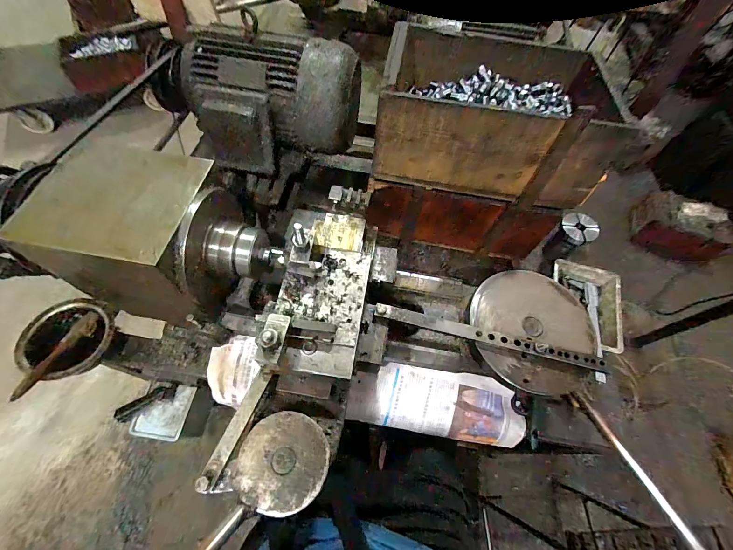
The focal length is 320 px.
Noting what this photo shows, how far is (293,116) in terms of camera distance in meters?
0.575

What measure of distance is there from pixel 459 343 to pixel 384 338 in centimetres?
12.3

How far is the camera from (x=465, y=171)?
516 mm

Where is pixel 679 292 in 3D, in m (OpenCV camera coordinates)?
(1.188, 0.065, 1.220)

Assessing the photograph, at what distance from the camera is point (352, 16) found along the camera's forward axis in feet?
3.366

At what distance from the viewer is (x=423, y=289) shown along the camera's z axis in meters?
0.534

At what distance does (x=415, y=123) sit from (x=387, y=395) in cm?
43.0

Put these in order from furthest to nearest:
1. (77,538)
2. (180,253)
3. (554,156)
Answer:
(77,538)
(554,156)
(180,253)

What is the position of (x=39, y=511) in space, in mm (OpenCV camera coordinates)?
(-1041, 752, 1023)

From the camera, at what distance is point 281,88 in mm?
549

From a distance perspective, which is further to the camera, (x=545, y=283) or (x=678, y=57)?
(x=678, y=57)

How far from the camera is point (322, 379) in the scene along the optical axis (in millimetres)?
409

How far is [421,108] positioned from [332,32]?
0.861m

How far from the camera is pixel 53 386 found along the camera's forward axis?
1.155 metres

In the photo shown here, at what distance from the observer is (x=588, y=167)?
0.480 meters

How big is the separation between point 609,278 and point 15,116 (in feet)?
8.956

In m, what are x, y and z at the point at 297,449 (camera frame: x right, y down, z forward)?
(-0.078, 0.197, 0.363)

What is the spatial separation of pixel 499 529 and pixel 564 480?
0.976ft

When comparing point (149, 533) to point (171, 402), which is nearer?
point (171, 402)

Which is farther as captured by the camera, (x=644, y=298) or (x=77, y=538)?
(x=644, y=298)

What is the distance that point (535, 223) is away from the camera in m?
0.592

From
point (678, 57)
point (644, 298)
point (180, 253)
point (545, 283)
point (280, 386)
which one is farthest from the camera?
point (644, 298)

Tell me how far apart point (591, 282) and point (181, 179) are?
0.762 meters
